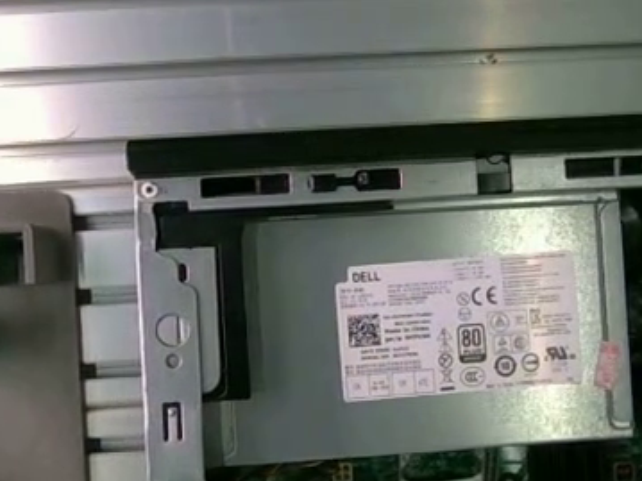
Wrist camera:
Quick one: depth of pixel (226, 190)? [m] No need to be exact. Leave out the unit. Answer: 0.21
Let me know the depth of pixel (426, 476). [m] No need to be exact. Leave out the unit. Answer: 0.36
Can you tell how far pixel (396, 379) is from the camera? [m] No need to be exact. Leave out the unit. Answer: 0.22
Less than 0.09 meters from the camera: is that where pixel (310, 397) is? Write 1 for yes and 0 for no. Answer: 0
